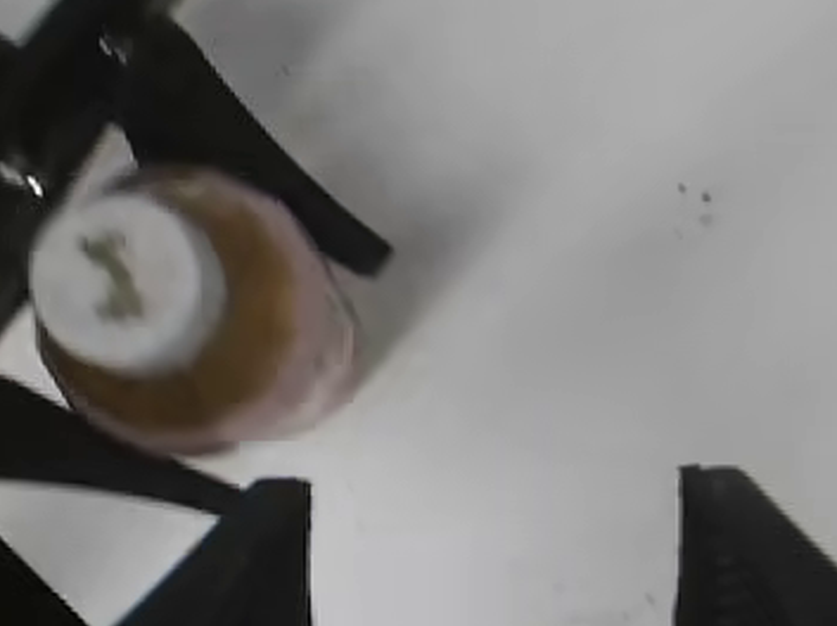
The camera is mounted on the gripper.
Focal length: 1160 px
Quick check: fingertips to the cap at 124,271, along the approach axis, how far in centimetres? Number only. 11.2
If the gripper moves 7 cm in the direction it points, is it still short of the bottle at 257,340, or not? Reply YES or NO. YES
Is it a move to the right to line the TCP up with the bottle at 257,340? Reply YES or NO. NO
How far to the left or right of where the gripper is pointing is the cap at 124,271 in centimetres? Number only. Positive means right. -7.0
